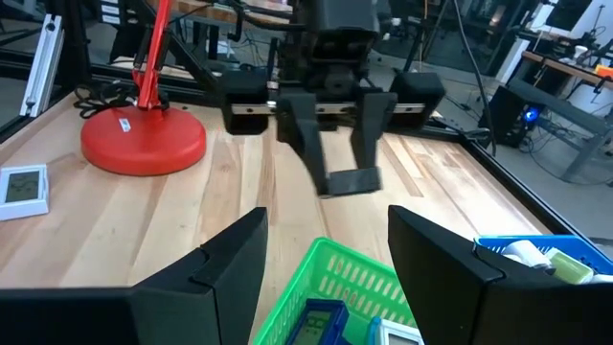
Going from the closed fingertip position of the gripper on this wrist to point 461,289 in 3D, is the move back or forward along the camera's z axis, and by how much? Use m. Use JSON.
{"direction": "back", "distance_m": 0.044}

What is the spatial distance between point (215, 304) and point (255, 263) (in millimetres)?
27

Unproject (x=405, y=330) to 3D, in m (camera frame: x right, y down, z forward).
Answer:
(0.071, 0.114, 0.220)

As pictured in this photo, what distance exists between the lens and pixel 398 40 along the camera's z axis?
4399mm

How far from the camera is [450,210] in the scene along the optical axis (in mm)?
445

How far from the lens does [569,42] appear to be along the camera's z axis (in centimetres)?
308.1

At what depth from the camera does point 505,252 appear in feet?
1.002

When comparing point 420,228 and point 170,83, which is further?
point 170,83

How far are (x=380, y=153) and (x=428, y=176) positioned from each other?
0.287 feet

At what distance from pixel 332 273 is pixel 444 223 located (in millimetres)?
220

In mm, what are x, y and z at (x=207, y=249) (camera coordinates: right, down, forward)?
(-23, 19, 74)

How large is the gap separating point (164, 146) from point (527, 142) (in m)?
3.653

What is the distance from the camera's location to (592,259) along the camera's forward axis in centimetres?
33.6

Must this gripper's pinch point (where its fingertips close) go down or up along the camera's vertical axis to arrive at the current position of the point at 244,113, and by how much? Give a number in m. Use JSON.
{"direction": "up", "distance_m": 0.065}

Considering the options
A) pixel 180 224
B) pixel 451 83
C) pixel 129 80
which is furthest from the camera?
pixel 451 83

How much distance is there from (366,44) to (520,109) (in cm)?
340.5

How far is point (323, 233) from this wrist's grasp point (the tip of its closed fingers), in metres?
0.247

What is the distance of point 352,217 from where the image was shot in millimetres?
386

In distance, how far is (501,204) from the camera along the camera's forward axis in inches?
19.22

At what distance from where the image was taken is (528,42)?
3545 millimetres

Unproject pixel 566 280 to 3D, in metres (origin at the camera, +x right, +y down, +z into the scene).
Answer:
(0.244, 0.103, 0.288)

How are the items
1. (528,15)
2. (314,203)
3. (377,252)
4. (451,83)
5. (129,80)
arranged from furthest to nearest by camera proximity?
1. (451,83)
2. (528,15)
3. (129,80)
4. (314,203)
5. (377,252)

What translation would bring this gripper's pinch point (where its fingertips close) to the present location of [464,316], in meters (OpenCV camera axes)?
(0.023, 0.012, -0.044)

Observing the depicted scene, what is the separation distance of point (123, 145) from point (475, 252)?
0.387 m

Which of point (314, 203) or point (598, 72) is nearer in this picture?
point (314, 203)

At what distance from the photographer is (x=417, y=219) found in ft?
0.299

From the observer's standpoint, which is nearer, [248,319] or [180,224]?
[248,319]
